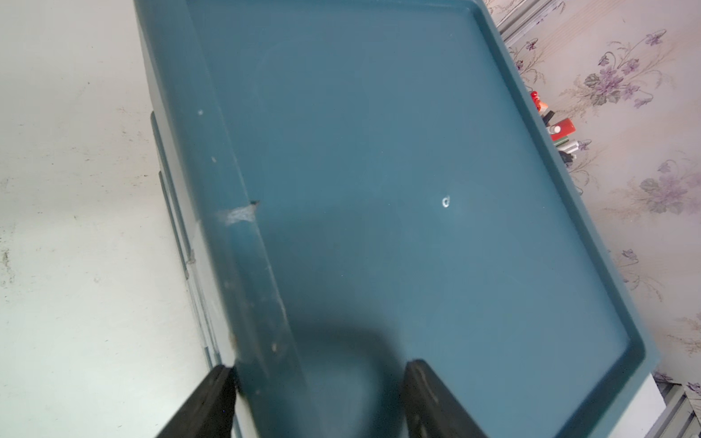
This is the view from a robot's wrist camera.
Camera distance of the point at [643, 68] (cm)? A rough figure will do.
59 centimeters

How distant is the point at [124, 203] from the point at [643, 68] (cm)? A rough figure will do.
84 centimeters

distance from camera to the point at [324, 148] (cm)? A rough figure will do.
10 centimeters

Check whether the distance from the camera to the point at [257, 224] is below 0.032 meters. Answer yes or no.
No

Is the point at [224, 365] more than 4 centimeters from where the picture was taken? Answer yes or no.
Yes

